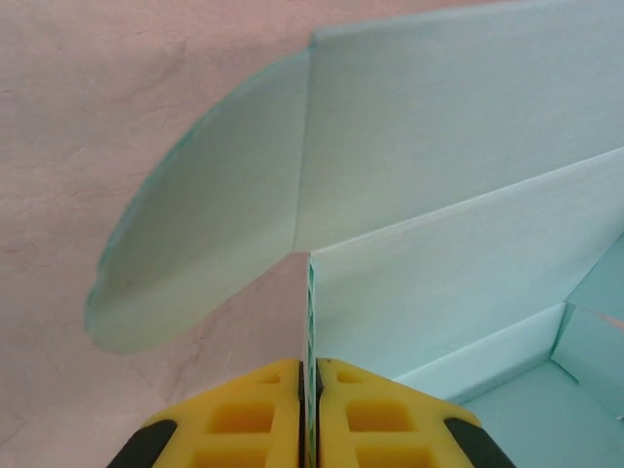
[request] Tell which is farther away: the point at (187, 405) or the point at (167, 403). Answer in JSON.
[reply] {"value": "point at (167, 403)"}
[request] Estimate the distance between the camera and the point at (66, 87). Answer in cm. Answer in JSON.
[reply] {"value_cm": 20.1}
[request] Report the depth value at the point at (82, 269). Answer in cm. Answer in JSON.
[reply] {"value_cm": 17.2}
[request] Give the depth of the point at (170, 361) relative to the camera. Answer in cm. Answer in JSON.
[reply] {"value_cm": 16.7}
[request] Looking from the camera, how much further away is the point at (228, 344) than the point at (505, 271) (cm)? Answer in JSON.
[reply] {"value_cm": 2.6}
[request] Can you measure the point at (66, 87) to the point at (167, 403) (cm)? Answer in JSON.
[reply] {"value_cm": 16.9}
